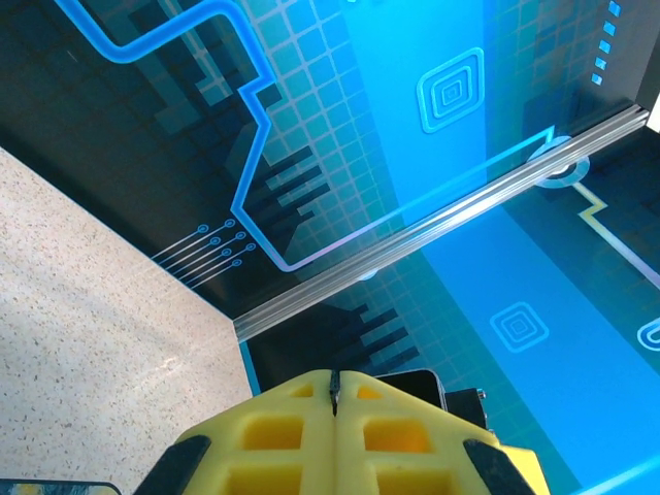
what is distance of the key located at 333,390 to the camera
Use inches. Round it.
Roughly 3 inches

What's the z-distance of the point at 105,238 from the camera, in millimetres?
Roughly 524 millimetres

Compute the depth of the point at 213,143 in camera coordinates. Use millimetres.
Roughly 548 millimetres

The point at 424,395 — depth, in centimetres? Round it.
Roughly 19 centimetres

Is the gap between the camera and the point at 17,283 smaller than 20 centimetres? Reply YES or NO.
NO

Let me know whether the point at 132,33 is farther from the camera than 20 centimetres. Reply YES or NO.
YES

